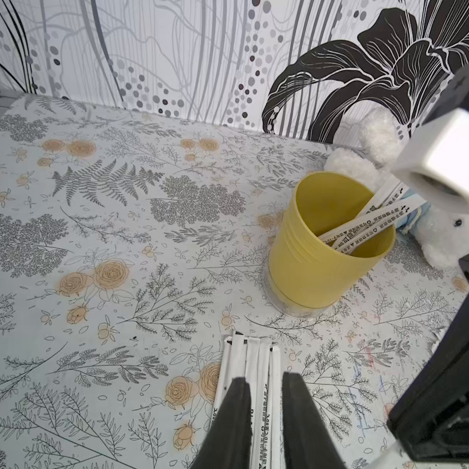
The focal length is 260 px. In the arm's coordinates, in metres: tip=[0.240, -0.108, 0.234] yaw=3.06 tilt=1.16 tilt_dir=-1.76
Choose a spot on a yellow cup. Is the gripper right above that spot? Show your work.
Yellow cup: at (311, 274)
Going straight down, the gripper lands at: (208, 434)
Gap right in the picture ≈ 0.082 m
Gap up in the picture ≈ 0.123 m
Picture right, in the arm's axes = (cos(yaw), sin(yaw)) = (cos(3.06), sin(3.06)) = (-0.997, 0.082)
Picture up, in the arm's axes = (-sin(yaw), cos(yaw)) = (-0.082, -0.997)
Move = gap right × picture right + gap up × picture up = 0.082 × (-0.997, 0.082) + 0.123 × (-0.082, -0.997) = (-0.092, -0.116) m
Target = tip + move = (0.240, -0.108) + (-0.092, -0.116) = (0.148, -0.224) m
Distance to move = √((-0.092)² + (-0.116)²) = 0.148 m
Lined up (within 0.02 m)? 0.148 ≥ 0.02, so no
